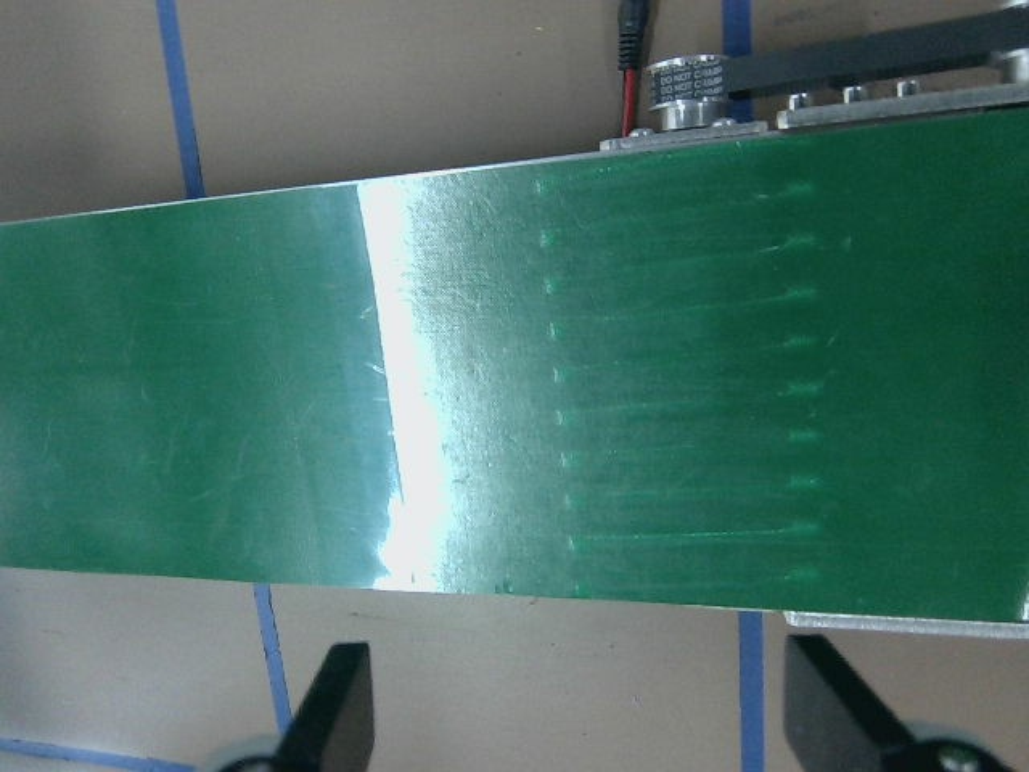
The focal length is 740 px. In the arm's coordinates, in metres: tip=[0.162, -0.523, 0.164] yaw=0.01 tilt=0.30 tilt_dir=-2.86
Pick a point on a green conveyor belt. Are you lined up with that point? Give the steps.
Green conveyor belt: pixel (713, 373)
Going straight down, the gripper lands at: (636, 513)
Gap right in the picture ≈ 0.024 m
Gap up in the picture ≈ 0.048 m
Picture right, in the arm's axes = (cos(yaw), sin(yaw)) = (cos(0.01), sin(0.01)) = (1.000, 0.010)
Picture up, in the arm's axes = (-sin(yaw), cos(yaw)) = (-0.010, 1.000)
Move = gap right × picture right + gap up × picture up = 0.024 × (1.000, 0.010) + 0.048 × (-0.010, 1.000) = (0.024, 0.048) m
Target = tip + move = (0.162, -0.523) + (0.024, 0.048) = (0.186, -0.475) m
Length of the move = √(0.024² + 0.048²) = 0.054 m
Lined up (within 0.02 m)? 0.054 ≥ 0.02, so no
